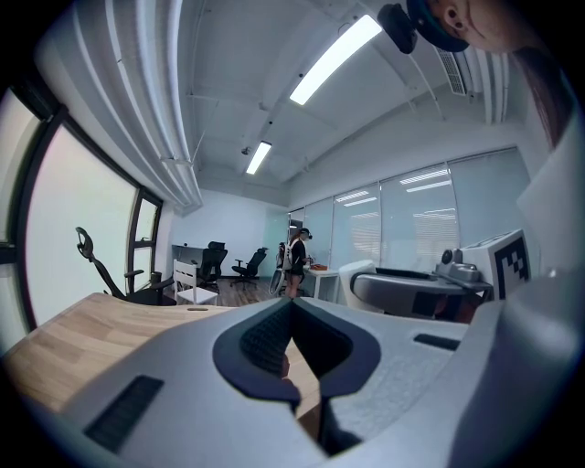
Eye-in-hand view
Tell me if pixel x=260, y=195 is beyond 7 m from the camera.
no

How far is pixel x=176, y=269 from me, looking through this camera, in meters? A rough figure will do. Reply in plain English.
Relative to the camera, pixel x=176, y=269 sits at a depth of 1.32 m.

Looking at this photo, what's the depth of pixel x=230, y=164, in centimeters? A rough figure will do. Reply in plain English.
The distance from the camera to pixel x=230, y=164 is 365 cm.

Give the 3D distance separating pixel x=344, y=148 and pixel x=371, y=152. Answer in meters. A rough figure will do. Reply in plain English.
Taking depth into account, pixel x=344, y=148 and pixel x=371, y=152 are 0.80 m apart.

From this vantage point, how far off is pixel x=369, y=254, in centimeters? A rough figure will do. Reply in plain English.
The distance between the lens and pixel x=369, y=254 is 217 cm.

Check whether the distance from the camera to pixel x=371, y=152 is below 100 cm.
no

